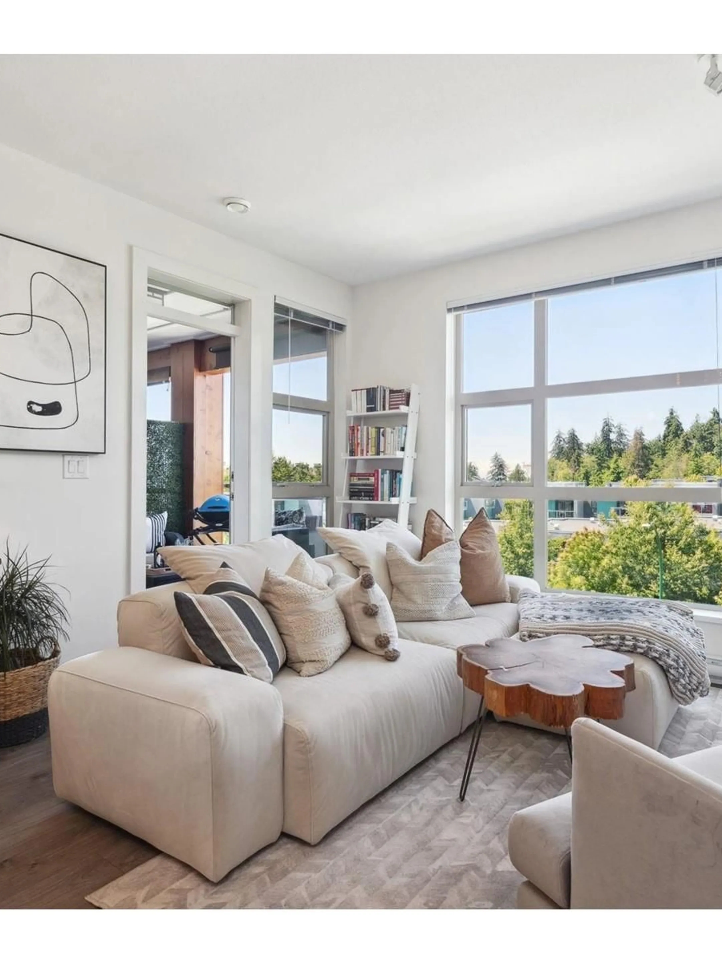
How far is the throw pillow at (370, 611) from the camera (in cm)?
238.5
